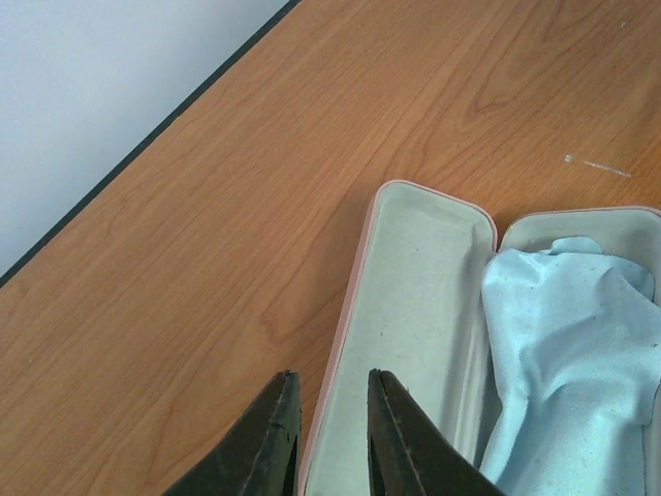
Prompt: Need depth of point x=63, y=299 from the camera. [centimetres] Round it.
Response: I'd estimate 30cm.

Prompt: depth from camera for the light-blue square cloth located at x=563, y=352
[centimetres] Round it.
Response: About 17cm.

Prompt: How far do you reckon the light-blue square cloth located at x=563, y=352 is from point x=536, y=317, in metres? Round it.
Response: 0.02m

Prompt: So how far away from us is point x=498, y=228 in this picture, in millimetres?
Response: The depth is 225mm.

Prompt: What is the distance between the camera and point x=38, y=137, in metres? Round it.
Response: 0.31m from the camera.

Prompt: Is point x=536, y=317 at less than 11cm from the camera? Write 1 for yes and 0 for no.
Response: 0

